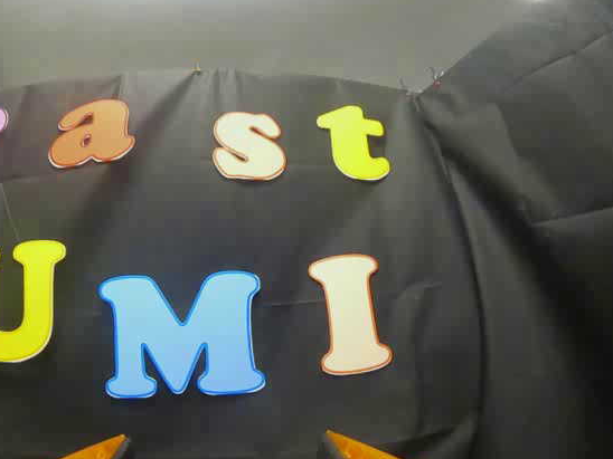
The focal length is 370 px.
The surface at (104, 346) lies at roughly 64 cm from the camera.
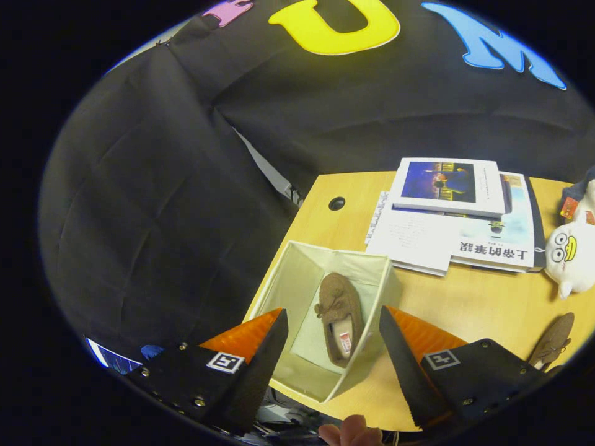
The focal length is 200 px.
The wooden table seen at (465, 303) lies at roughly 25 cm from the camera.
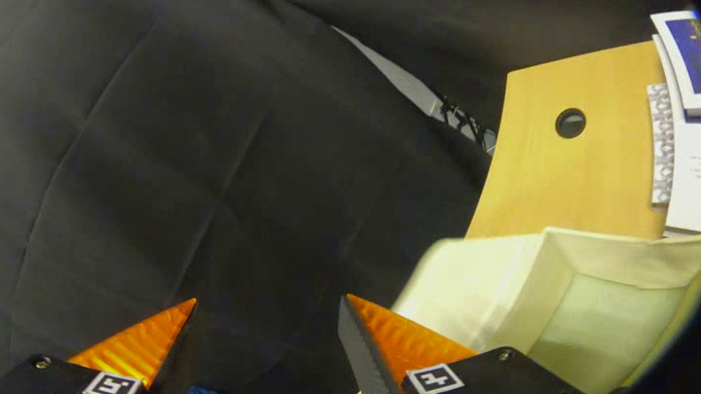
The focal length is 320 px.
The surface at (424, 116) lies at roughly 86 cm from the camera.
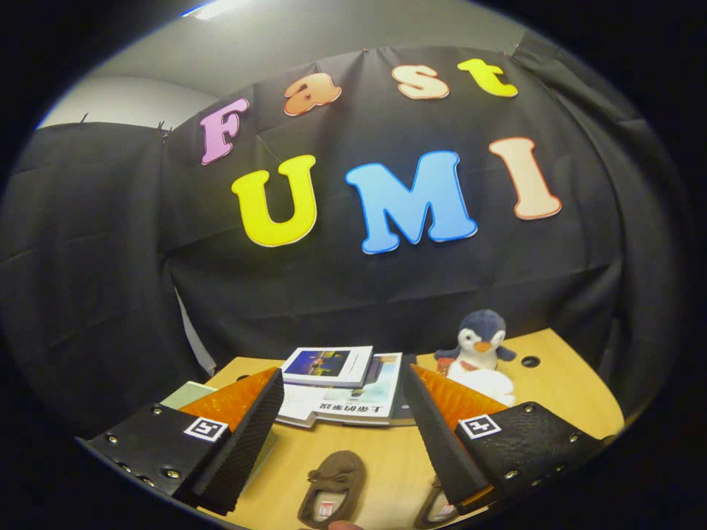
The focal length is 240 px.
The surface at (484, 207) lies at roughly 61 cm from the camera.
